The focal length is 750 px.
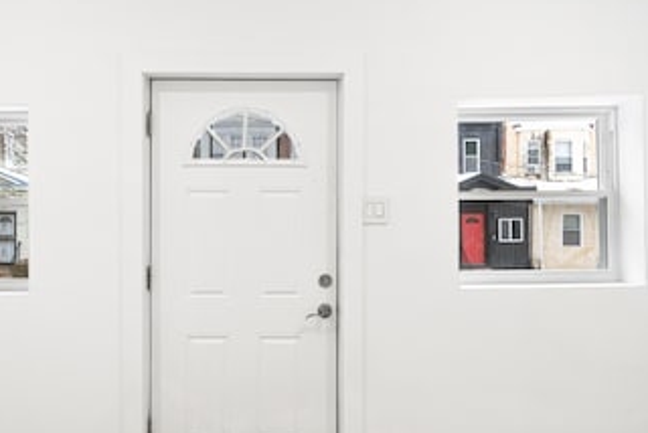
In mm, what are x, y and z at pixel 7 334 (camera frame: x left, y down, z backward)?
(1467, 546, -3295)

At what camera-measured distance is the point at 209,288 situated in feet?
11.6

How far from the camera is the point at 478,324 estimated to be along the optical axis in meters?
3.55

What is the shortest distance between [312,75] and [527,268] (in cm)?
141

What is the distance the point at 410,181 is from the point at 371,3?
0.84 m

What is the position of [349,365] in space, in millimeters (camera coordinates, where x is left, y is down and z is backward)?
(-111, 691, -3451)

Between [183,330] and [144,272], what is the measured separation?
1.13 feet

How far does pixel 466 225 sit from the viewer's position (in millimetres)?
3769

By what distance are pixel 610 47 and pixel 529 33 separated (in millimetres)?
379

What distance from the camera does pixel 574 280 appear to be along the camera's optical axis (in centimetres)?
378

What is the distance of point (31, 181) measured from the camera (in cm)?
335

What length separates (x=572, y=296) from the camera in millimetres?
3613

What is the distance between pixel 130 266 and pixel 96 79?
2.87ft

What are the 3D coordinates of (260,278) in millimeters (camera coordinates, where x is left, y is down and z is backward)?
(310, 297, -3554)

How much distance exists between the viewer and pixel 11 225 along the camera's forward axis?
3545mm

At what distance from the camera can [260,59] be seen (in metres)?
3.50

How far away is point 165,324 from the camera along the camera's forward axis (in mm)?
3486

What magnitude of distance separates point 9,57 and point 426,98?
193 centimetres
